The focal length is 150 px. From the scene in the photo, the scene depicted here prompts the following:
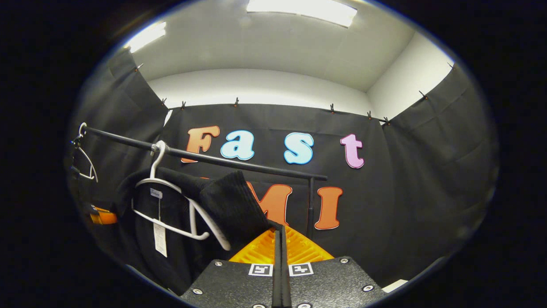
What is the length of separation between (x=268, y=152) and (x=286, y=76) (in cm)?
188.2

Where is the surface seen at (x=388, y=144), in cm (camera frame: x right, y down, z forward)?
(102.4, -10.8, 95.5)

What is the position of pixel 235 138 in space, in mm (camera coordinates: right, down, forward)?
(-281, -129, 1024)

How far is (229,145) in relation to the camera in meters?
0.996

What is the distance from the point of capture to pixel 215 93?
1696mm

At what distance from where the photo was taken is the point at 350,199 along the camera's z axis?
0.781 metres

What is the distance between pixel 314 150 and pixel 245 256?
92.1 centimetres

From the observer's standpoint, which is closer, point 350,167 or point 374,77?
point 350,167

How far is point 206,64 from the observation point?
6.653 ft

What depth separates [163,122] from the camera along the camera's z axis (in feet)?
3.731

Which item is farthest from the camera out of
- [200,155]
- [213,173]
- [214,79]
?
[214,79]

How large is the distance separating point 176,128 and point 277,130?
0.976 metres

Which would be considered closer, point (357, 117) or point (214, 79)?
point (357, 117)

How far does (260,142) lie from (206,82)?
1.680 m

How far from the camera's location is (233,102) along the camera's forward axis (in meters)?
1.255

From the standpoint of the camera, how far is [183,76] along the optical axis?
1.862 meters

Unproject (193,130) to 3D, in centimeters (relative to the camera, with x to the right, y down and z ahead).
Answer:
(-70.7, -24.1, 109.3)

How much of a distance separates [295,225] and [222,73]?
8.333ft

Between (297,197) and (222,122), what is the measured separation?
2.873ft

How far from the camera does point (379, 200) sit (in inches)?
29.87

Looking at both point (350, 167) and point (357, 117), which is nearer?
point (350, 167)

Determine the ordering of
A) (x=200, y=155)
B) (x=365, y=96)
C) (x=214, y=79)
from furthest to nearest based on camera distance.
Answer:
1. (x=365, y=96)
2. (x=214, y=79)
3. (x=200, y=155)

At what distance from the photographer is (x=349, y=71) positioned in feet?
6.463
